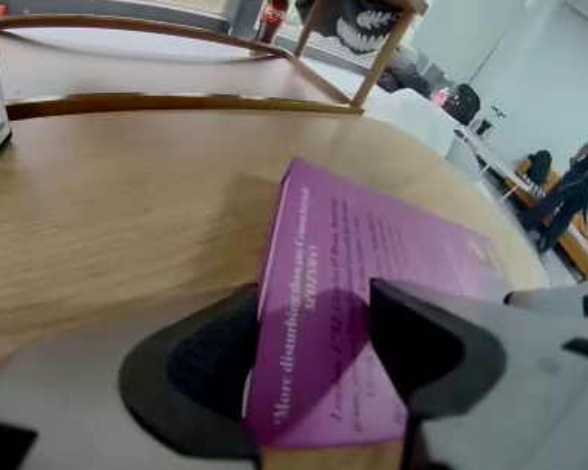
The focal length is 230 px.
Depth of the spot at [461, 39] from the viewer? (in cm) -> Estimated at 102.0 centimeters.
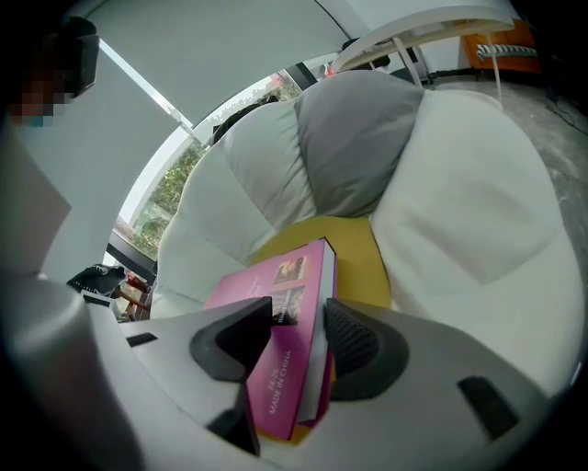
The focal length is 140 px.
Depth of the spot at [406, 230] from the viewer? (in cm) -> Estimated at 12.5 centimeters.
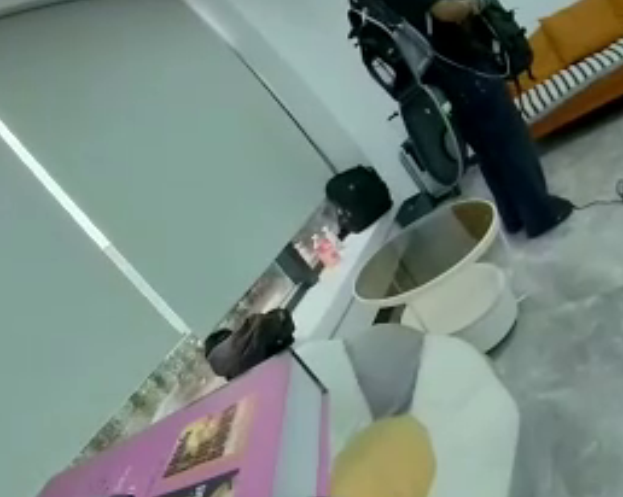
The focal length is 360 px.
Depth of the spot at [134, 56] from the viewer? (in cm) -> Estimated at 177.5 centimeters.
